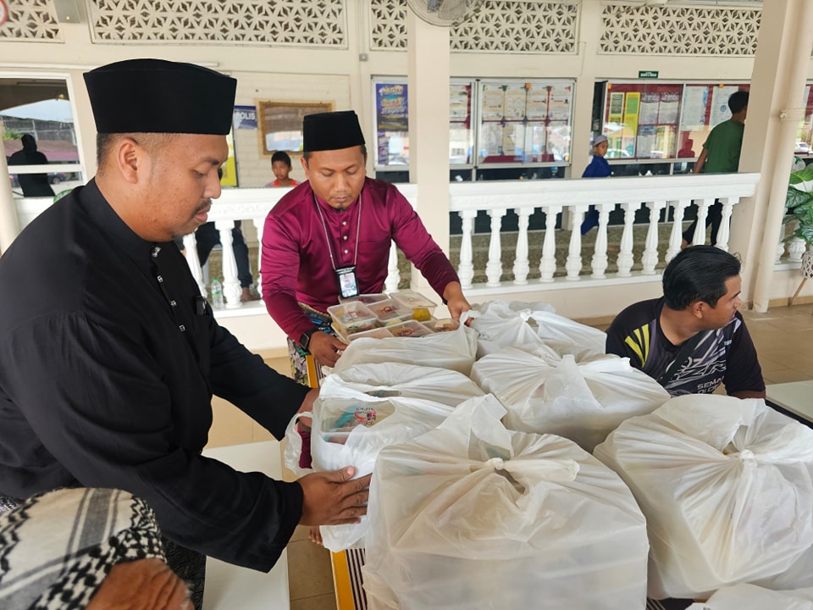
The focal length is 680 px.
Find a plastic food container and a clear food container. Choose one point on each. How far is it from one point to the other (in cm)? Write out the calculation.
Plastic food container: at (351, 417), depth ≈ 134.7 cm
Clear food container: at (352, 318), depth ≈ 192.7 cm
Offset in the image plane ≈ 19.0 cm
Depth offset = 192.7 - 134.7 = 58.0 cm
Straight-line distance = √(offset in the image plane² + depth offset²) = √(19.0² + 58.0²) = 61.0 cm
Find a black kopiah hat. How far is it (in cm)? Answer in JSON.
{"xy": [161, 98], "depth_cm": 117.6}
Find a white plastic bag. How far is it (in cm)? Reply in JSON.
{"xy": [566, 392], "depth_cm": 134.6}
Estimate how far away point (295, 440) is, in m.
1.49
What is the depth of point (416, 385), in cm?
141.5
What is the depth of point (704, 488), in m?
1.08
